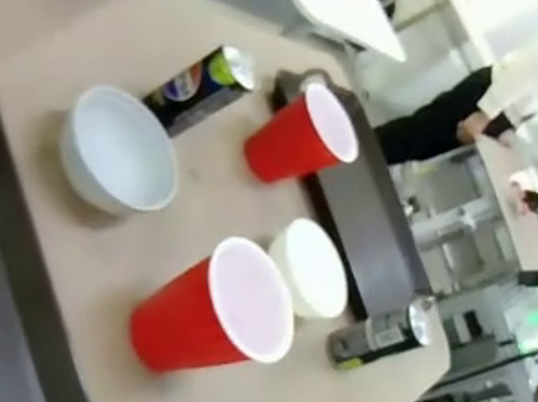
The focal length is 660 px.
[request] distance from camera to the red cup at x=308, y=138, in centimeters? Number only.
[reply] 70.4
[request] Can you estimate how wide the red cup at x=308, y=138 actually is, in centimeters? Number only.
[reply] 7.8
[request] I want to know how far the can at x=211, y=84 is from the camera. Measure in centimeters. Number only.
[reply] 57.1
